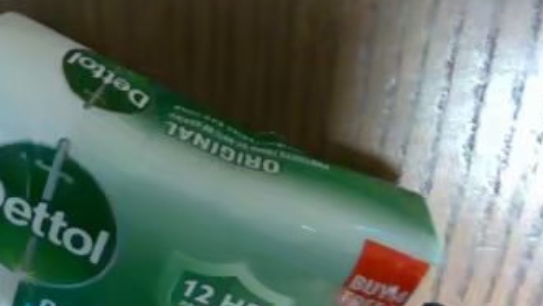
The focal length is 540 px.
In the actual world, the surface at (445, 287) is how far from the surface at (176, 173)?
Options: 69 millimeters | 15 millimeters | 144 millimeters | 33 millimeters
69 millimeters
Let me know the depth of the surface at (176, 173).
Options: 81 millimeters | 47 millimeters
81 millimeters
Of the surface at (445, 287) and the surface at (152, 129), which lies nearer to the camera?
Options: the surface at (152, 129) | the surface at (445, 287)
the surface at (152, 129)
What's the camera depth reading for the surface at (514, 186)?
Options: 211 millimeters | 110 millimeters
110 millimeters
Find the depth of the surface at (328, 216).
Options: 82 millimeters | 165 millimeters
82 millimeters
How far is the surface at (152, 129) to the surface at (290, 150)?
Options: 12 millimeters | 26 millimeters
26 millimeters
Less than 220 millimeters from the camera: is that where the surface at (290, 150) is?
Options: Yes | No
Yes
